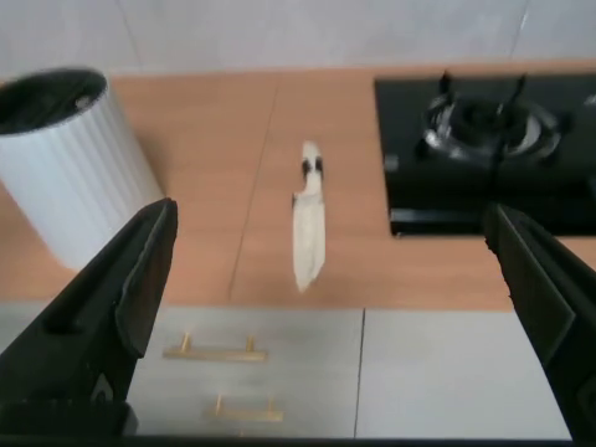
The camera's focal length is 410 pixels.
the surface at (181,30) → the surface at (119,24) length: 12 cm
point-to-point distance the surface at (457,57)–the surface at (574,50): 22 cm
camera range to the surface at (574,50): 74 cm
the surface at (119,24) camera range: 78 cm
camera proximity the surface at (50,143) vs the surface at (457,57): the surface at (50,143)
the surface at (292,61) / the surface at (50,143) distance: 53 cm
